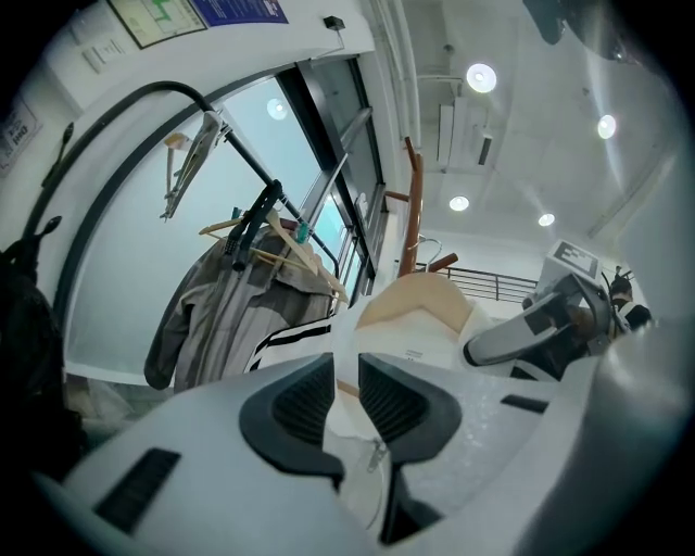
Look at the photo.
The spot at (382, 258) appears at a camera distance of 396 cm.
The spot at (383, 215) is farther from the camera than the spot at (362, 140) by 198 cm.
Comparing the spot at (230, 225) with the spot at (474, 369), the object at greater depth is the spot at (230, 225).
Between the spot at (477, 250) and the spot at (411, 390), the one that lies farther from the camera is the spot at (477, 250).
